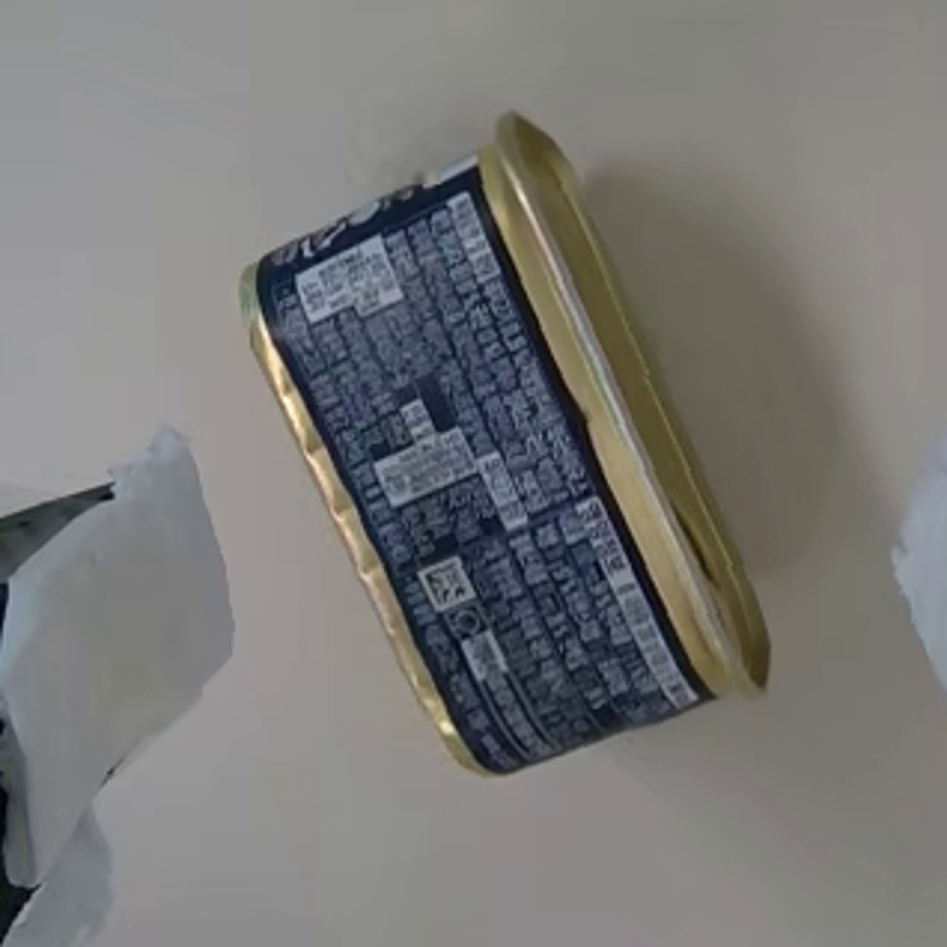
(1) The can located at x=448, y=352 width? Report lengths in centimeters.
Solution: 5.3
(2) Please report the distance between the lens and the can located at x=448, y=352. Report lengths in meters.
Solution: 0.172
